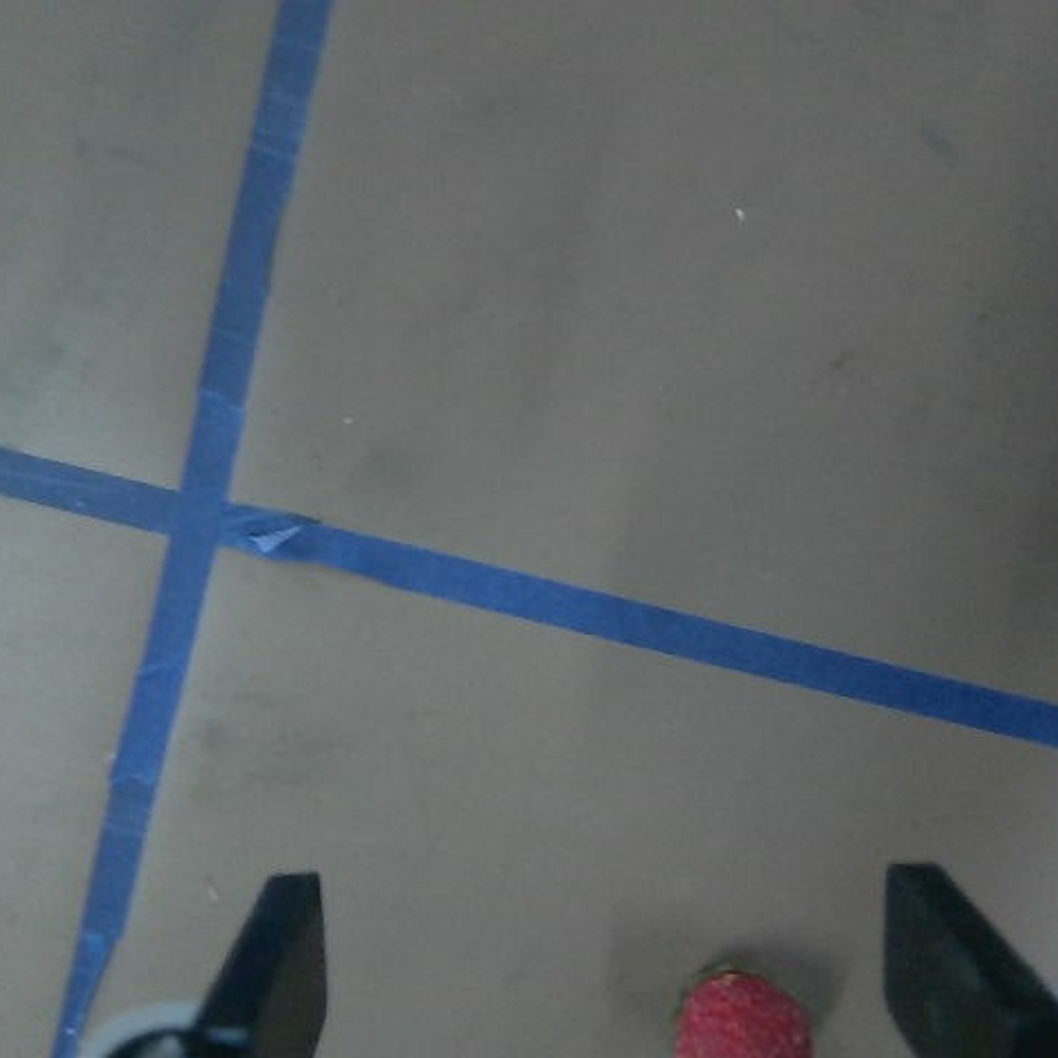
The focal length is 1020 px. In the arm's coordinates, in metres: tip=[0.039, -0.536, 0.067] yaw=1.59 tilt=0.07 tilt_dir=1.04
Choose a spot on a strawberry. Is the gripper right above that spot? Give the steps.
Strawberry: pixel (735, 1015)
Where the gripper would land: (559, 745)
Error right in the image ≈ 0.036 m
Error up in the image ≈ -0.057 m
Image right, in the arm's axes = (cos(yaw), sin(yaw)) = (cos(1.59), sin(1.59)) = (-0.019, 1.000)
Image up, in the arm's axes = (-sin(yaw), cos(yaw)) = (-1.000, -0.019)
Move = error right × image right + error up × image up = 0.036 × (-0.019, 1.000) + (-0.057) × (-1.000, -0.019) = (0.056, 0.037) m
Target = tip + move = (0.039, -0.536) + (0.056, 0.037) = (0.095, -0.499) m
Length of the move = √(0.056² + 0.037²) = 0.067 m
Lined up (within 0.02 m)? 0.067 ≥ 0.02, so no
